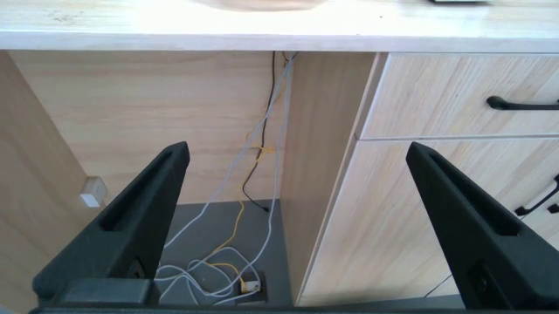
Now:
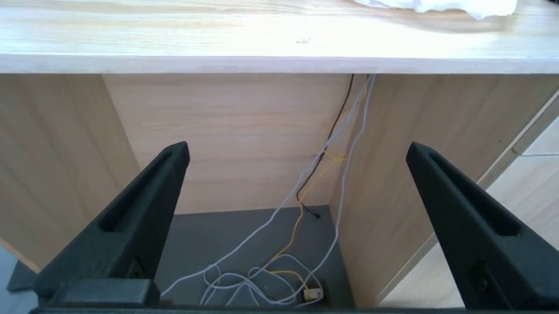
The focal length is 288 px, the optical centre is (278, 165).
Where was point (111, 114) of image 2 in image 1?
[31, 106]
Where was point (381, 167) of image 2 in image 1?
[298, 159]
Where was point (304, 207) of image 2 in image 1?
[251, 201]
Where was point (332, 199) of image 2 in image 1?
[279, 192]
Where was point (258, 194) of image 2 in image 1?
[204, 187]
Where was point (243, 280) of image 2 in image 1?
[181, 272]
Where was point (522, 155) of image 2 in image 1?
[360, 140]
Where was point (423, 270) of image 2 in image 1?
[327, 262]
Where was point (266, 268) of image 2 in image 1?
[206, 260]
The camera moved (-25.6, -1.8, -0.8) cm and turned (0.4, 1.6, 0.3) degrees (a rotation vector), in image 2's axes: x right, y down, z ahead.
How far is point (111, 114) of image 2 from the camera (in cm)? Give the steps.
Same point in image 1: (31, 106)
Lens distortion: small
Without the rotation = (31, 106) rotated by (-0.4, -1.6, -0.3) degrees = (17, 108)
Parallax in x = 17 − 111 = -94 px
Pixels from centre = 17 − 278 = -261 px
Depth = (focal length × move right − pixels from centre × move ahead) ÷ parallax = (288 × (-25.6) − (-261) × (-0.8)) ÷ (-94) = (-7372.8 − 208.8) ÷ (-94) = -7581.6 ÷ (-94) = 80.7 cm
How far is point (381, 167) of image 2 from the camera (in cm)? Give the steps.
Same point in image 1: (298, 159)
Lens distortion: small
Without the rotation = (298, 159) rotated by (-0.4, -1.6, -0.3) degrees = (290, 161)
Parallax in x = 290 − 381 = -91 px
Pixels from centre = 290 − 278 = 12 px
Depth = (focal length × move right − pixels from centre × move ahead) ÷ parallax = (288 × (-25.6) − 12 × (-0.8)) ÷ (-91) = (-7372.8 − (-9.6)) ÷ (-91) = -7363.2 ÷ (-91) = 80.9 cm
